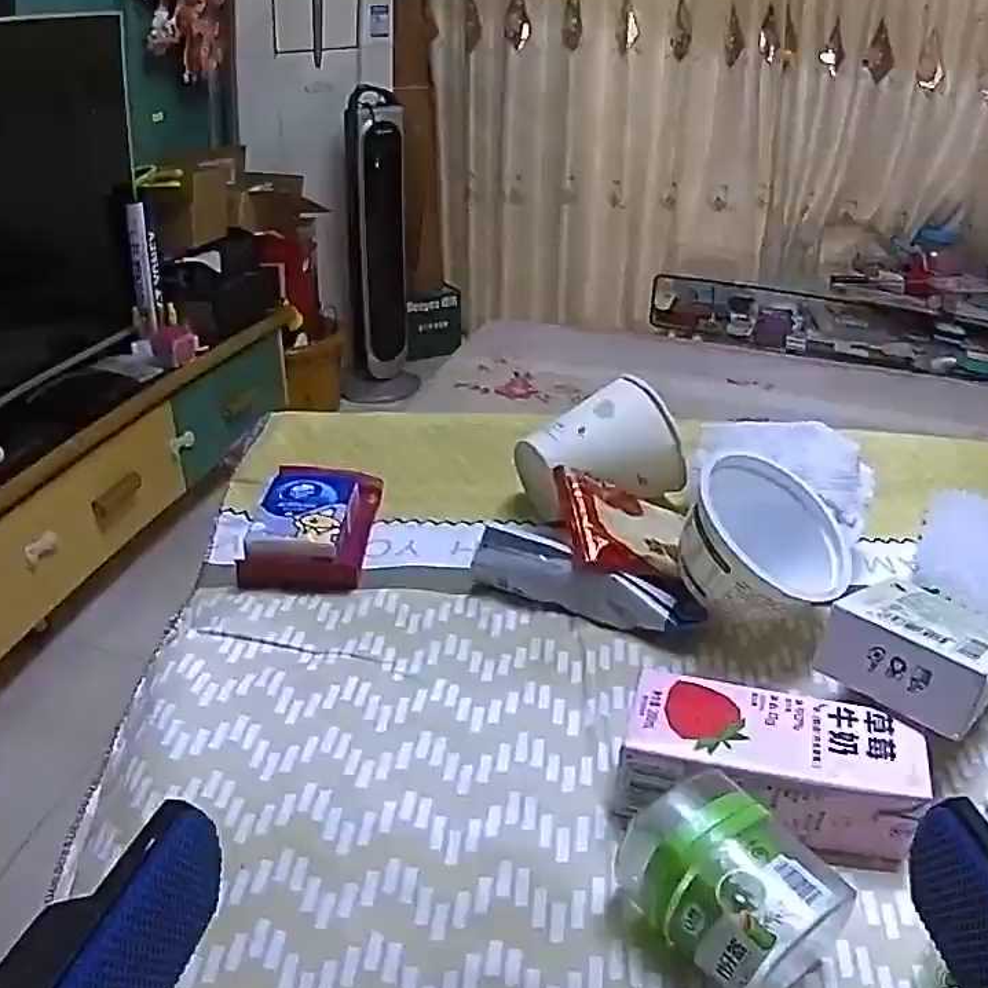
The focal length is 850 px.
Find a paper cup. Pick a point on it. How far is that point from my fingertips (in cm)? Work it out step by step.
Where the fingertips would meet: at (550, 802), depth: about 13.1 cm
Paper cup: at (603, 446), depth: about 48.5 cm
Forward = object depth - fingertip depth = 48.5 - 13.1 = 35.4 cm
Right of the fingertips: about 3.0 cm
Down from the fingertips: about -11.3 cm
Distance = sqrt(forward^2 + right^2 + down^2) = sqrt(35.4^2 + 3.0^2 + (-11.3)^2) = 37.3 cm
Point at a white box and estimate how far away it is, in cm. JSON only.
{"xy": [926, 659], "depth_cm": 30.9}
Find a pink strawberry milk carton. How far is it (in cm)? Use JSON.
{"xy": [775, 763], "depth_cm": 30.0}
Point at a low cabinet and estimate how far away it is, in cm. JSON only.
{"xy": [11, 584], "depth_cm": 132.8}
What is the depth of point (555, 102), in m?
2.568
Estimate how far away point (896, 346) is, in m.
2.421
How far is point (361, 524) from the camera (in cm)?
49.0
